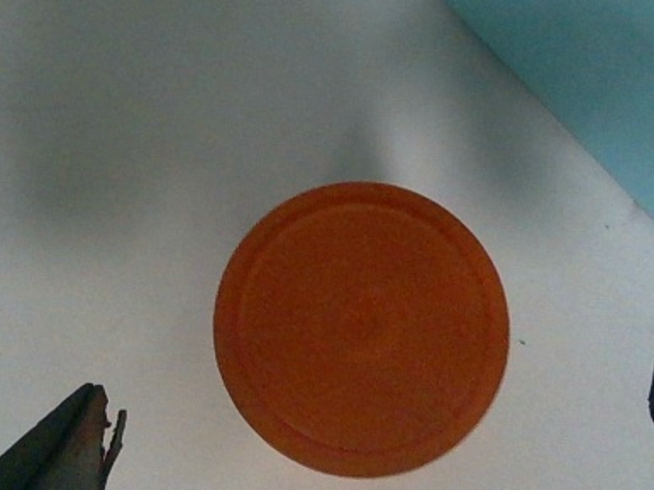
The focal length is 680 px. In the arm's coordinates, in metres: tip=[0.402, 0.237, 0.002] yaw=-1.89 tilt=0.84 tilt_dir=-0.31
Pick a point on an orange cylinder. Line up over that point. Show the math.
Orange cylinder: pixel (363, 326)
Spot straight below the gripper: (350, 390)
Offset right in the image ≈ 0.002 m
Offset up in the image ≈ 0.010 m
Image right, in the arm's axes = (cos(yaw), sin(yaw)) = (cos(-1.89), sin(-1.89)) = (-0.314, -0.949)
Image up, in the arm's axes = (-sin(yaw), cos(yaw)) = (0.949, -0.314)
Move = offset right · image right + offset up · image up = 0.002 · (-0.314, -0.949) + 0.010 · (0.949, -0.314) = (0.009, -0.005) m
New position = tip + move = (0.402, 0.237) + (0.009, -0.005) = (0.411, 0.232) m
Distance to move = √(0.009² + (-0.005)²) = 0.010 m
Already lined up (within 0.02 m)? 0.010 < 0.02, so yes
